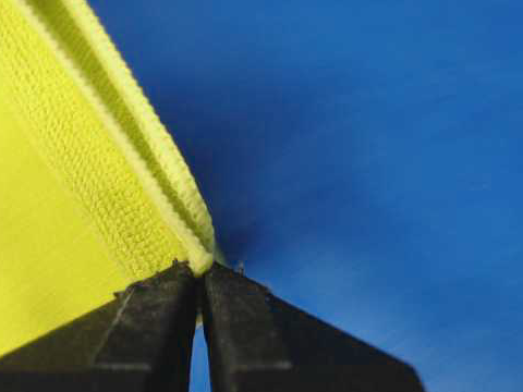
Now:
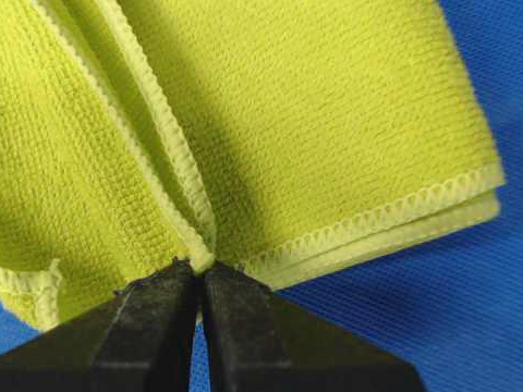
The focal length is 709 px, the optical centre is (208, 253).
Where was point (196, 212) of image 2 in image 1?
moved
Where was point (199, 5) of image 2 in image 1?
out of view
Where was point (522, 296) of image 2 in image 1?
out of view
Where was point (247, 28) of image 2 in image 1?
out of view
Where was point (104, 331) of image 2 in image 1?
on the gripper
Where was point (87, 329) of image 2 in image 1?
on the gripper
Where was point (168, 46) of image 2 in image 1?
out of view
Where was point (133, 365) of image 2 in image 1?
on the gripper
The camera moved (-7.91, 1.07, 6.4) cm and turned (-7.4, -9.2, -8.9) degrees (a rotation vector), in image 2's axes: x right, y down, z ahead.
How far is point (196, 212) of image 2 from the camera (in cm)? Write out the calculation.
Same point in image 1: it moved, so can't triangulate
Estimated depth ≈ 15.3 cm
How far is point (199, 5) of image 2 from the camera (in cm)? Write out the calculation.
Same point in image 1: out of view, so can't triangulate
Estimated depth ≈ 16.7 cm
